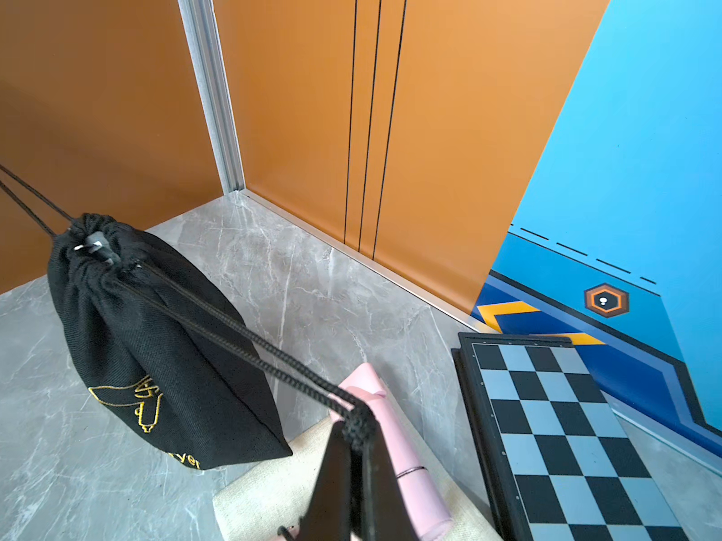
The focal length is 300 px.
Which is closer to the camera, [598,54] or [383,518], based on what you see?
[383,518]

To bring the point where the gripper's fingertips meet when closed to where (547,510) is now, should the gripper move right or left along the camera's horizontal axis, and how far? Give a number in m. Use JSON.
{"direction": "right", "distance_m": 0.172}

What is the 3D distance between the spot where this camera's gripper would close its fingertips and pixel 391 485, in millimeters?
26

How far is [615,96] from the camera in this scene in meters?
0.29

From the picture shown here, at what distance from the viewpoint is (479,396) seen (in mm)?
359

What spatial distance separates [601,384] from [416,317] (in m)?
0.27

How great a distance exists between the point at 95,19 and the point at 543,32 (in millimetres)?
621

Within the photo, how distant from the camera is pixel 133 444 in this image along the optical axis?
0.33 meters

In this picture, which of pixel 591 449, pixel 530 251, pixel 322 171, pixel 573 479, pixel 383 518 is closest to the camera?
pixel 383 518

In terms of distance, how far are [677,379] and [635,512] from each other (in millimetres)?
180

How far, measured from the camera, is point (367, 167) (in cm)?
50.5

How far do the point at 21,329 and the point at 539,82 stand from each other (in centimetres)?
71.5

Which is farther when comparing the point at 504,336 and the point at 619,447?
the point at 504,336

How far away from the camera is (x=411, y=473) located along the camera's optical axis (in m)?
0.27

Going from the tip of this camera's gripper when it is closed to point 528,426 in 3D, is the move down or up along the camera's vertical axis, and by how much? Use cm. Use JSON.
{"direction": "down", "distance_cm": 11.1}

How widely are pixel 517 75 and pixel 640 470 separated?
402mm

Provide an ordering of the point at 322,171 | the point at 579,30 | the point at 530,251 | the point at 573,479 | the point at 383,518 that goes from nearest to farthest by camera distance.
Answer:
the point at 383,518 → the point at 579,30 → the point at 573,479 → the point at 530,251 → the point at 322,171

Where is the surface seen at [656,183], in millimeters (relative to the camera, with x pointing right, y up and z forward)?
(294, 81, 303)

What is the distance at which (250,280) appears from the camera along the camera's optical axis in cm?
51.3

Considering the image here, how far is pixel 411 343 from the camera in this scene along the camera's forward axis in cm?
44.8

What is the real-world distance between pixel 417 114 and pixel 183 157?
50.9 centimetres

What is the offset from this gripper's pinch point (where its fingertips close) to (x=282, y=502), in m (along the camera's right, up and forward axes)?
(-0.078, -0.165, 0.207)

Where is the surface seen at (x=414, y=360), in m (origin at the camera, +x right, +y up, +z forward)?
(0.074, -0.118, 0.429)

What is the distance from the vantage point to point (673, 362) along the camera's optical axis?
0.37m

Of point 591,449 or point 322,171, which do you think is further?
point 322,171

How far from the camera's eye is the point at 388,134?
1.479 ft

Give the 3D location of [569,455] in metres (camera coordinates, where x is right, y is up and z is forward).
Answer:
(0.216, -0.178, 0.321)
